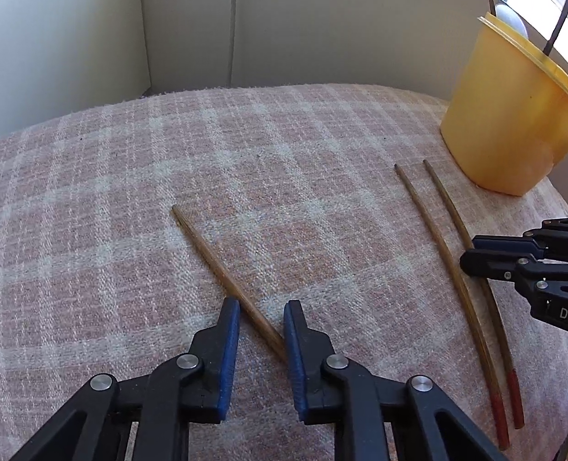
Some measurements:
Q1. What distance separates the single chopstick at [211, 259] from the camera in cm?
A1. The distance from the camera to the single chopstick at [211, 259] is 13.1 centimeters.

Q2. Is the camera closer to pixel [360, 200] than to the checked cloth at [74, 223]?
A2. no

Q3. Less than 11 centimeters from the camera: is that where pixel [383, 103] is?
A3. no

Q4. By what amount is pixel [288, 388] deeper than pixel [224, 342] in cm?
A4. Seen from the camera, pixel [288, 388] lies further off than pixel [224, 342] by about 2.6 centimeters.

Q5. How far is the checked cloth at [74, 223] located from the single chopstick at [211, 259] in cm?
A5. Between the checked cloth at [74, 223] and the single chopstick at [211, 259], the distance is 8.4 centimeters.

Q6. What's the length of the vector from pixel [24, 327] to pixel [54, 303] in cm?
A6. In the real scene, pixel [24, 327] and pixel [54, 303] are separated by 2.4 centimeters, point to point.

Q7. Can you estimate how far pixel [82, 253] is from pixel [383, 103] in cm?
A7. A straight line from pixel [383, 103] to pixel [82, 253] would be 27.9 centimeters long.

